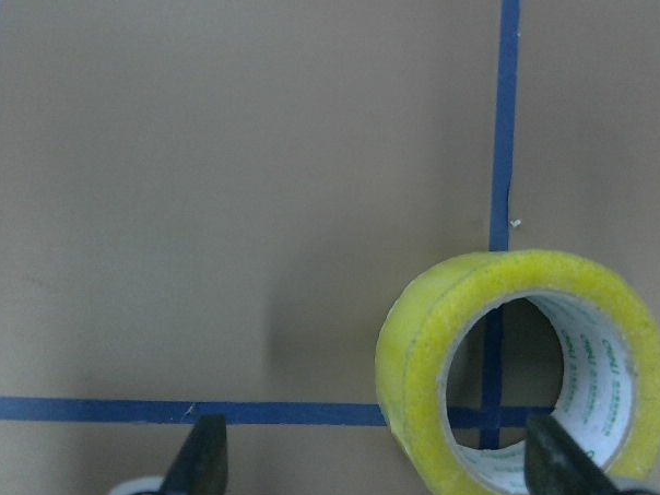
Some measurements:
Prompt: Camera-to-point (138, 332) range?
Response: ~227 millimetres.

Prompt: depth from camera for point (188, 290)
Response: ~230 millimetres.

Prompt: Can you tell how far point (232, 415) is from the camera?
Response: ~230 millimetres.

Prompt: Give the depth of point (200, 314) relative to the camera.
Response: ~230 millimetres.

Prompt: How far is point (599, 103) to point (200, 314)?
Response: ~222 millimetres.

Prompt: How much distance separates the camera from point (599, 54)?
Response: ~257 millimetres.

